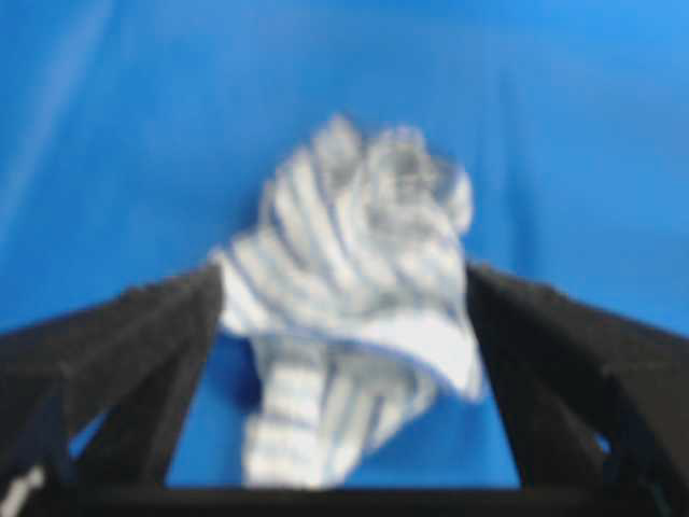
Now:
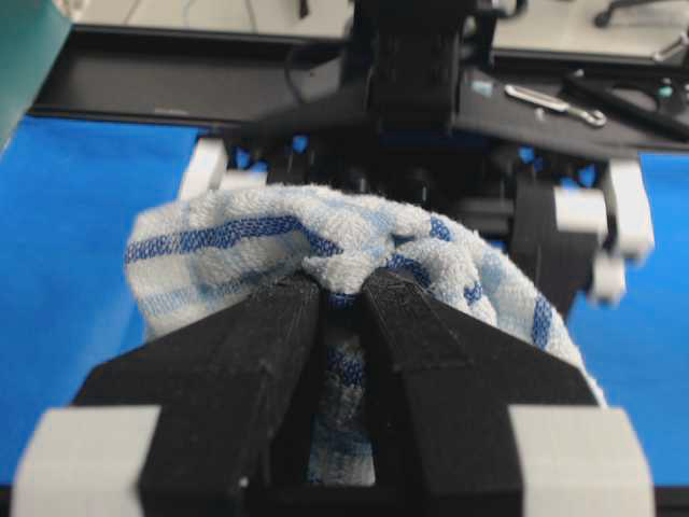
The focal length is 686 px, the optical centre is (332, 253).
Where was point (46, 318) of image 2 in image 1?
[15, 14]
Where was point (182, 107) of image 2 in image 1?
out of view
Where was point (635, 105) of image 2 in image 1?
out of view
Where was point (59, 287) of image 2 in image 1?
out of view
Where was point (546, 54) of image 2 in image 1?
out of view
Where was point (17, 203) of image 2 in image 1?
out of view
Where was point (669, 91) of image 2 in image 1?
out of view
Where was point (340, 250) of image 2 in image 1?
moved
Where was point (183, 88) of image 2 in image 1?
out of view
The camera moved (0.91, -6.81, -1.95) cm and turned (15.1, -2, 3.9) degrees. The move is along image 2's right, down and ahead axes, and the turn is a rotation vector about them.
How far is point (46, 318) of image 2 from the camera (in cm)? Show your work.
In image 1: (15, 14)
Lens distortion: small
With the camera's turn undone = (15, 14) rotated by (-15.1, 2, -3.9) degrees = (50, 225)
Disparity in y = 225 - 318 = -93 px
Pixels from centre = 225 - 253 = -28 px
Depth = (focal length · move down - pixels from centre · move ahead) / disparity = (686 · (-6.81) - (-28) · (-1.95)) / (-93) = (-4671.66 - 54.6) / (-93) = -4726.26 / (-93) = 50.8 cm
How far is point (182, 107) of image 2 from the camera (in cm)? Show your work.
In image 1: out of view, so can't triangulate
Estimated depth ≈ 72.5 cm
